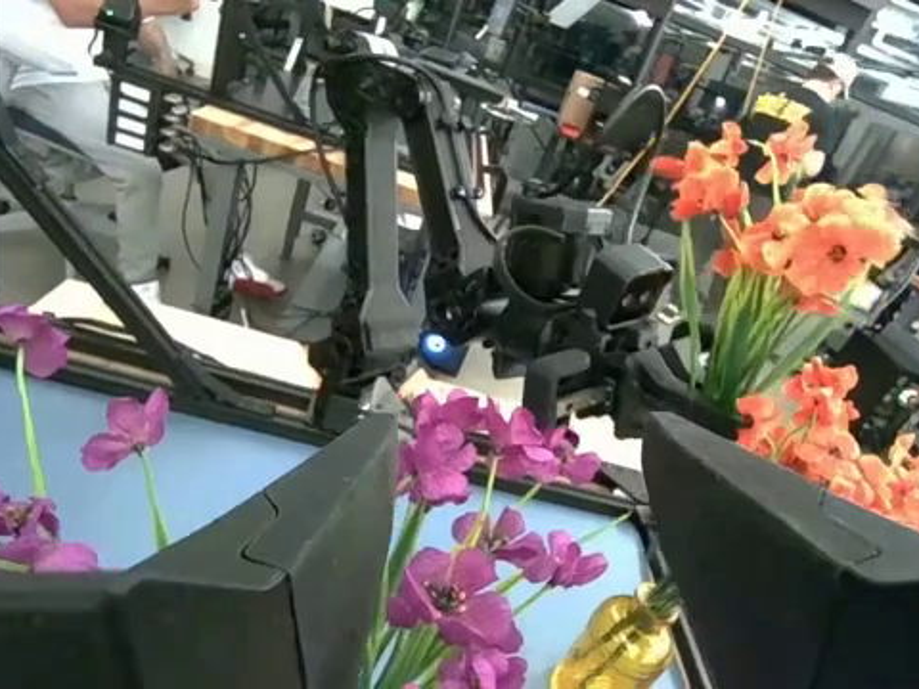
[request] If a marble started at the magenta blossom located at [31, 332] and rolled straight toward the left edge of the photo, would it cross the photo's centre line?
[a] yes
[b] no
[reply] b
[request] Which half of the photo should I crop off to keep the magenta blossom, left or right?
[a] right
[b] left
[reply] a
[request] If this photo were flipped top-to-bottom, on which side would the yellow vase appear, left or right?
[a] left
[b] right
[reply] b
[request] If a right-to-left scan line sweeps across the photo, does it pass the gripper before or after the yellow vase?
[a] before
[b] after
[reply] b
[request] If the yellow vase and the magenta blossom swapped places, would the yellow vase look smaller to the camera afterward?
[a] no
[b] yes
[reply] a
